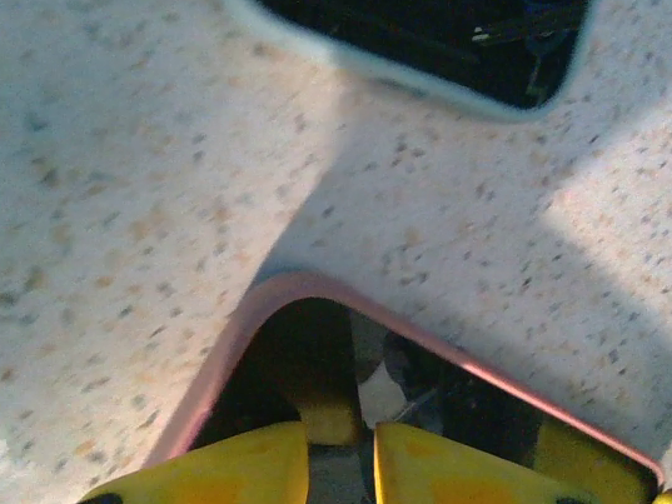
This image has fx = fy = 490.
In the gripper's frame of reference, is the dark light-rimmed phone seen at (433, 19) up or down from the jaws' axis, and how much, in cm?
up by 7.3 centimeters
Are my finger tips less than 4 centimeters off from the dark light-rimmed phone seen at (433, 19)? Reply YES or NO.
NO
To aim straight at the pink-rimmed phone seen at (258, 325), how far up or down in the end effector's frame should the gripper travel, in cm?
up by 2.3 centimeters
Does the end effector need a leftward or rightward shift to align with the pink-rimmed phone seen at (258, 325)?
left
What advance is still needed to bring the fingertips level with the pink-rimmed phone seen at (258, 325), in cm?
0.6 centimeters
